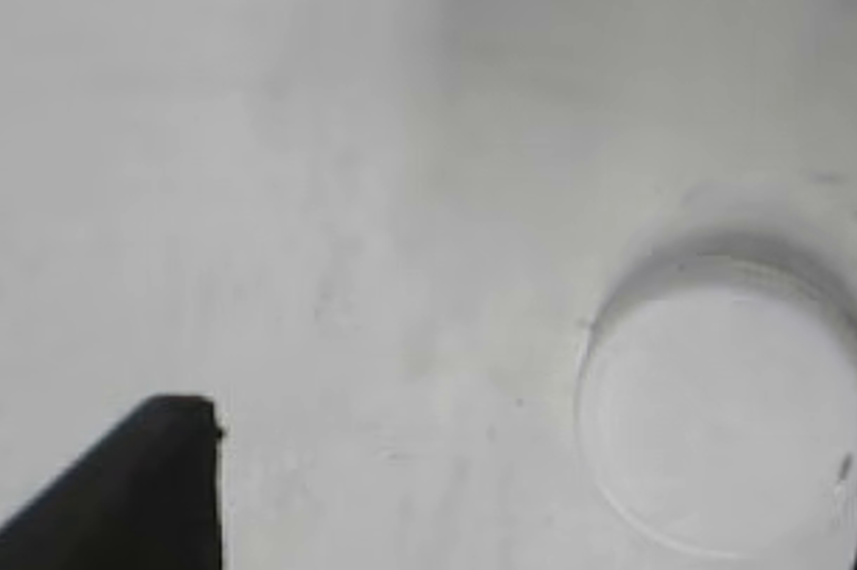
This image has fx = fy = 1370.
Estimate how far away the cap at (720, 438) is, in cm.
19.9
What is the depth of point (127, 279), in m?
0.201
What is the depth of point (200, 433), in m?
0.113
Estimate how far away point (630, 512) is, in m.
0.193
